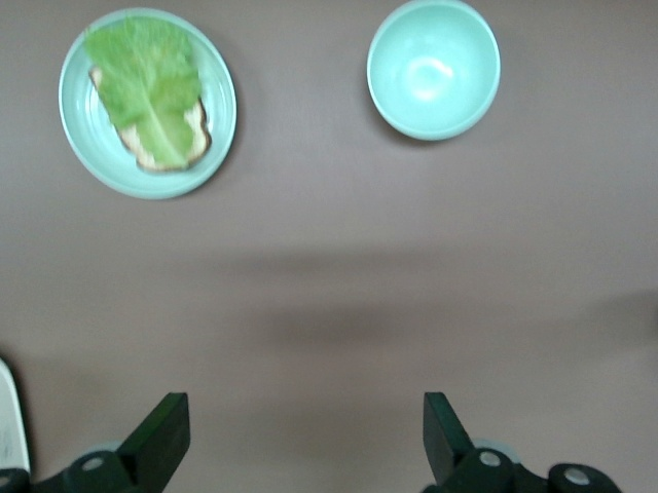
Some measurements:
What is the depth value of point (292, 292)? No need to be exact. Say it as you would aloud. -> Five hundred two millimetres.
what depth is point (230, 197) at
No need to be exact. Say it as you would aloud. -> Four hundred eighty-three millimetres.
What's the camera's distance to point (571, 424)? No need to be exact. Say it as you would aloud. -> Five hundred twenty-seven millimetres.
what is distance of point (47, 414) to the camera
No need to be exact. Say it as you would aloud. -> Five hundred thirty-seven millimetres.
